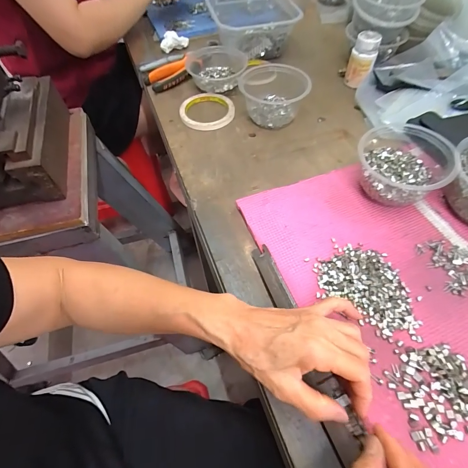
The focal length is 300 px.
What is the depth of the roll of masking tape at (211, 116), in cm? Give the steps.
Opposite edges: (179, 111), (234, 111)
Actual span ≈ 10.1 cm
Span in pixels = 234 − 179 = 55 px
Distance = focal length × actual span / span in pixels = 300 × 10.1 / 55 = 55.1 cm
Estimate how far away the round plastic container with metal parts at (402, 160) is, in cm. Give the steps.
Opposite edges: (360, 165), (459, 165)
Actual span ≈ 13.2 cm
Span in pixels = 459 − 360 = 99 px
Distance = focal length × actual span / span in pixels = 300 × 13.2 / 99 = 40.0 cm
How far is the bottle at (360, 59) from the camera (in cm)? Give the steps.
Opposite edges: (371, 30), (352, 88)
Actual span ≈ 11.1 cm
Span in pixels = √((371 − 352)² + (88 − 30)²) = 61 px
Distance = focal length × actual span / span in pixels = 300 × 11.1 / 61 = 54.6 cm
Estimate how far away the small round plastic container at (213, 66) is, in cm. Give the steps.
Opposite edges: (185, 66), (247, 66)
Actual span ≈ 12.0 cm
Span in pixels = 247 − 185 = 62 px
Distance = focal length × actual span / span in pixels = 300 × 12.0 / 62 = 58.1 cm
